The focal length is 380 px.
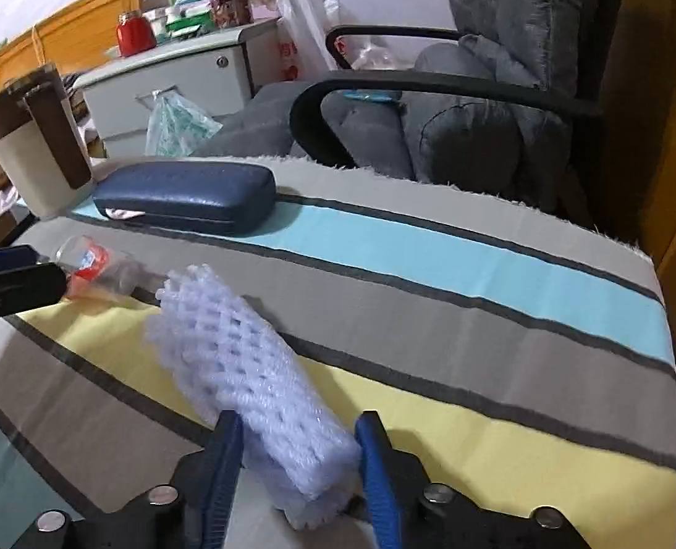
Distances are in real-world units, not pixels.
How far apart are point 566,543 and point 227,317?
13.4cm

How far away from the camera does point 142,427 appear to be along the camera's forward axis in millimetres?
139

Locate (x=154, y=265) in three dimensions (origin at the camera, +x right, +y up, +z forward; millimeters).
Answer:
(-112, 8, 214)

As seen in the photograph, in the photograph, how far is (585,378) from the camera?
14.4 centimetres

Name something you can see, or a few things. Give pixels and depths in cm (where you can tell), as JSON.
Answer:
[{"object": "cup", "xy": [97, 269], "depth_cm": 17.8}, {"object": "white foam fruit-net sleeve", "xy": [251, 396]}]

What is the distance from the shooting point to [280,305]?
7.26 inches

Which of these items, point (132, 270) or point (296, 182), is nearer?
point (132, 270)

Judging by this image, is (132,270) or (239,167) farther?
(239,167)

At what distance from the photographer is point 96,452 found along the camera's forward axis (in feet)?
0.421

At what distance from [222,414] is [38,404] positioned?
0.418 feet

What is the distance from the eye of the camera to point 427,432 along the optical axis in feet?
0.437

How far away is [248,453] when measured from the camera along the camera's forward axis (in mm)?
106

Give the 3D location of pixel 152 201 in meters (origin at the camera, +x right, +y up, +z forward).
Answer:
(-0.120, 0.052, 0.227)

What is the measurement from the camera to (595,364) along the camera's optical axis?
5.86 inches

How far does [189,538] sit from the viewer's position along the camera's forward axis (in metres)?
0.057

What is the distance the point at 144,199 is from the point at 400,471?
22.7 centimetres

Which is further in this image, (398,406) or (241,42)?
(241,42)
